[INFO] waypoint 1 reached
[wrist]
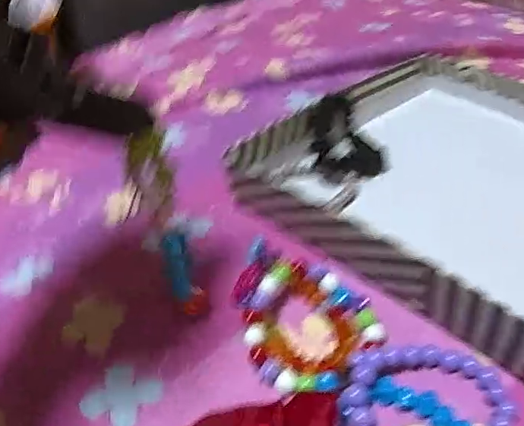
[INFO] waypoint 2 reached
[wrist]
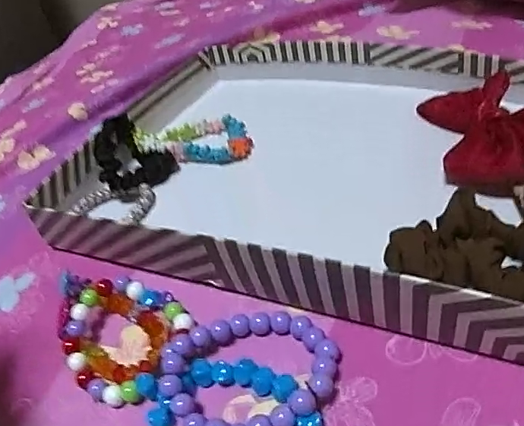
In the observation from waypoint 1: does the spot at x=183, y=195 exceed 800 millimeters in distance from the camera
nope
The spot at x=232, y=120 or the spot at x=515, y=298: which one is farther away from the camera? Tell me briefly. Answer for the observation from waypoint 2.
Farther: the spot at x=232, y=120
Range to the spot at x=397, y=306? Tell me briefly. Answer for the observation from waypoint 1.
Around 214 millimeters.
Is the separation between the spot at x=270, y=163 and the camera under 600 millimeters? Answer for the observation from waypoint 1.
yep
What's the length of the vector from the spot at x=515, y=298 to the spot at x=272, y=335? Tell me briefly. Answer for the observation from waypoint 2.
I'd say 102 millimeters.
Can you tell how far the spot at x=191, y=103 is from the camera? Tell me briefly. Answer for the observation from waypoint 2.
Approximately 398 millimeters.
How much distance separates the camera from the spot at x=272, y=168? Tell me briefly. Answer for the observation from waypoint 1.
Looks like 311 millimeters.
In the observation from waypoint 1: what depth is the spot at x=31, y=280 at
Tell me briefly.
Its depth is about 285 millimeters.
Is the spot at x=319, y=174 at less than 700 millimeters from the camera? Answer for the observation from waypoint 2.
yep
